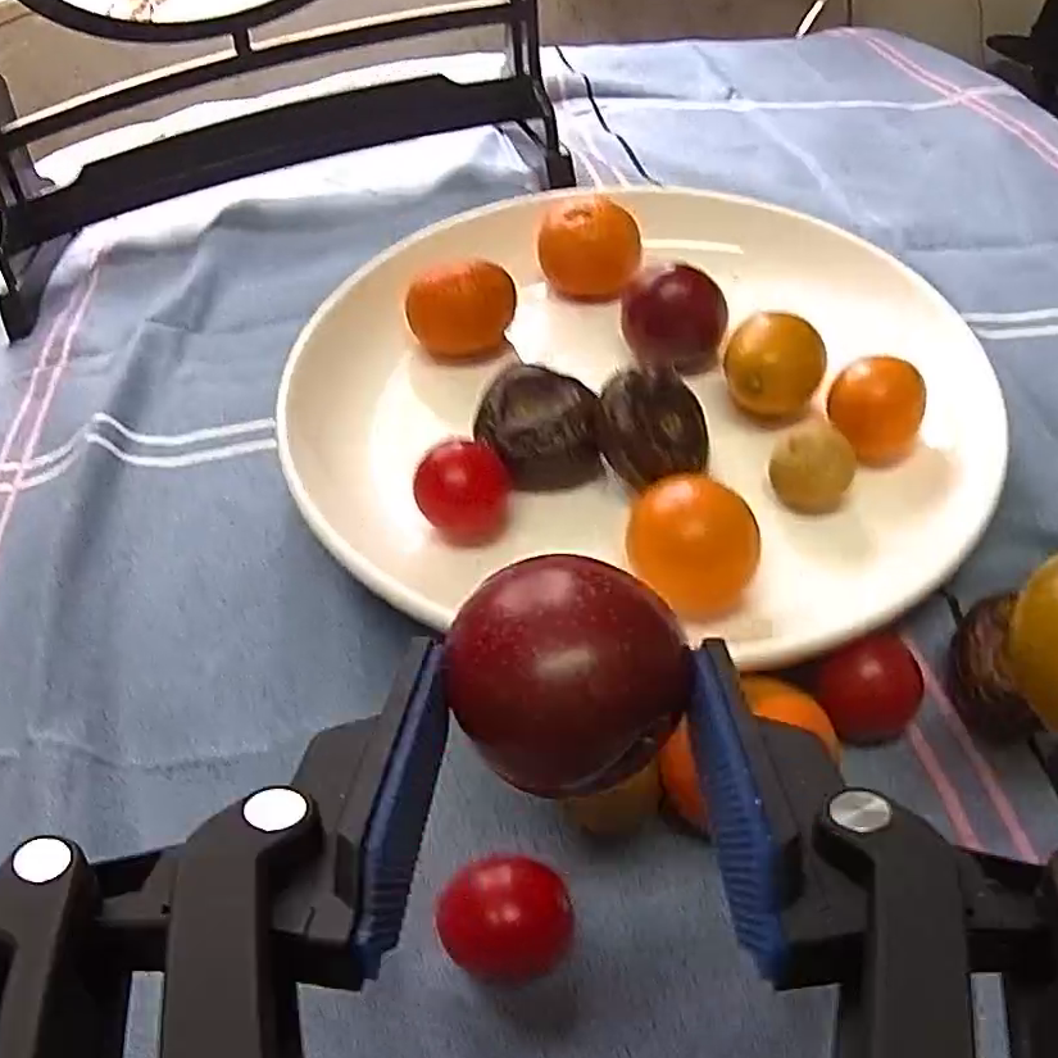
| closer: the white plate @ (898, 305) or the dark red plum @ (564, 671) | dark red plum |
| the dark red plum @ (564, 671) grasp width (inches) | 1.4 |
